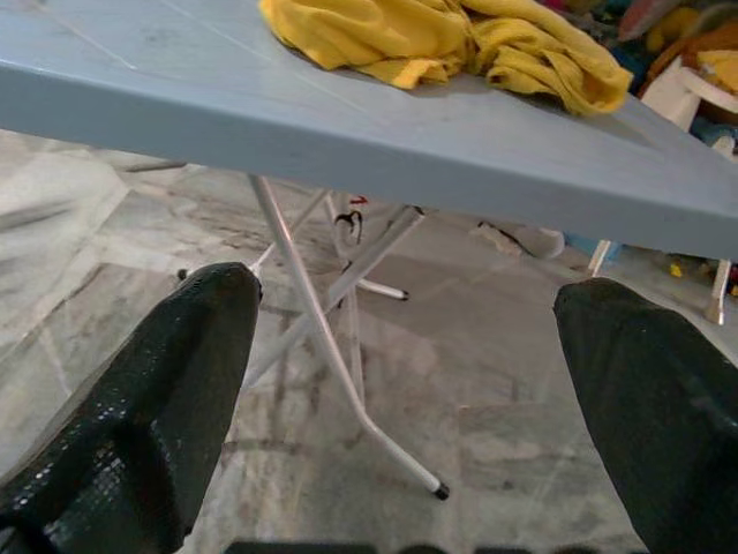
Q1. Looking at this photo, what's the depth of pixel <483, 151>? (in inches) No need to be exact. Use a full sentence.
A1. Pixel <483, 151> has a depth from the camera of 14 in.

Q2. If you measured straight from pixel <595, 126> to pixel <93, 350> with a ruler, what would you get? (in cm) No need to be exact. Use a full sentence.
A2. As the crow flies, pixel <595, 126> to pixel <93, 350> is 101 cm.

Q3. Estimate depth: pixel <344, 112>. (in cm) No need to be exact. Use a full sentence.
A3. Pixel <344, 112> is at a depth of 34 cm.

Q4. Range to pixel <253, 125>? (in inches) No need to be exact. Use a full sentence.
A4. Pixel <253, 125> lies at roughly 12 in from the camera.

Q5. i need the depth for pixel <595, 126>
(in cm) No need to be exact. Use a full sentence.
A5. The range from the camera to pixel <595, 126> is 47 cm.

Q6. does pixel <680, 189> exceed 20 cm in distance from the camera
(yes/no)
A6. yes

